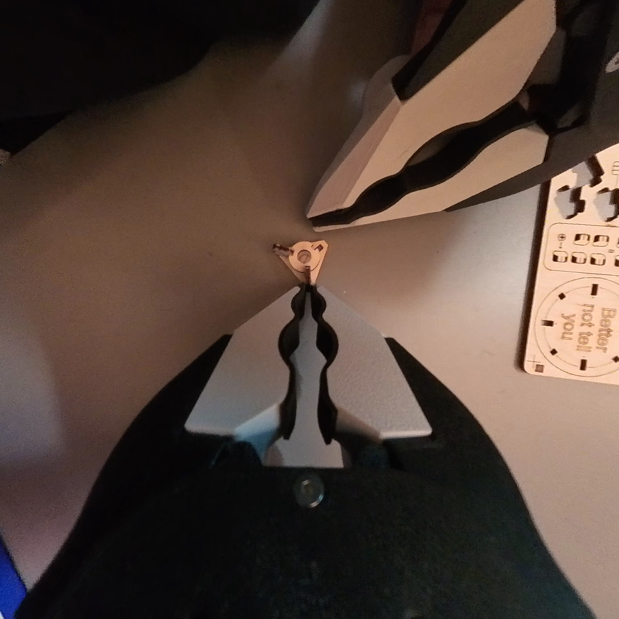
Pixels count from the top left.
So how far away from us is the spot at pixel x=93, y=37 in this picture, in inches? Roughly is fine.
About 5 inches
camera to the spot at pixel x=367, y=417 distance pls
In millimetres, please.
About 67 millimetres
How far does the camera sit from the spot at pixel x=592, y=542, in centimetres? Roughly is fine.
About 15 centimetres
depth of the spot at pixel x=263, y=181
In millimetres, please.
About 159 millimetres
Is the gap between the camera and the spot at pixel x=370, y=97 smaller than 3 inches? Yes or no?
No
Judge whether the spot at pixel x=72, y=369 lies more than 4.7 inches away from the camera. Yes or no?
Yes
